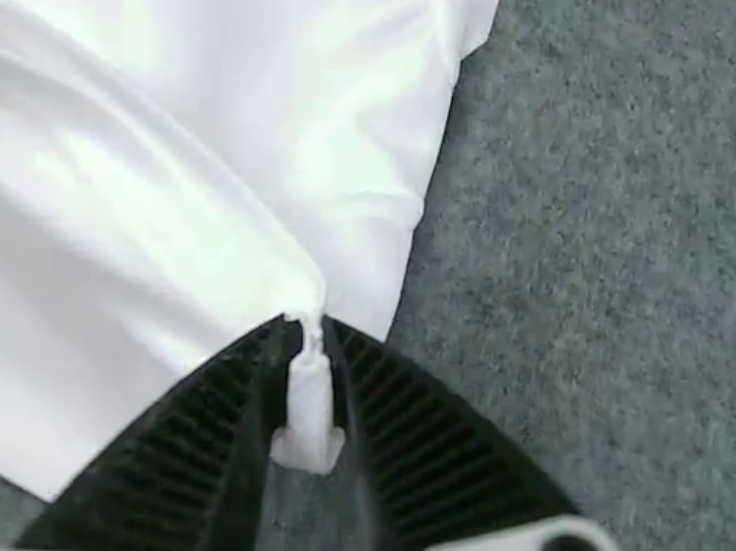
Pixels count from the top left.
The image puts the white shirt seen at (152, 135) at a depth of 17.0 cm.
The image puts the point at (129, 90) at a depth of 16.9 cm.
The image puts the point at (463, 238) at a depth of 23.5 cm.
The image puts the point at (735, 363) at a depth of 28.1 cm.
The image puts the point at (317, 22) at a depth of 21.4 cm.
